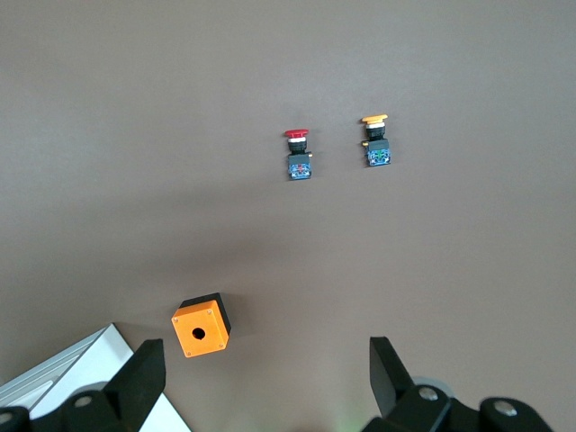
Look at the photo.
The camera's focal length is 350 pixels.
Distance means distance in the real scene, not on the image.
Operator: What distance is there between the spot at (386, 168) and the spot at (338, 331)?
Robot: 30.6 cm.
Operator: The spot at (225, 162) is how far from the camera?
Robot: 57.5 cm.
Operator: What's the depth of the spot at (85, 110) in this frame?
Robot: 56.0 cm.
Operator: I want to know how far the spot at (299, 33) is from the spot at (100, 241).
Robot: 48.2 cm.
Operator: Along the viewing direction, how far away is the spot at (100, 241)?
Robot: 61.0 cm.
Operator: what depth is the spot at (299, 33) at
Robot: 52.8 cm.
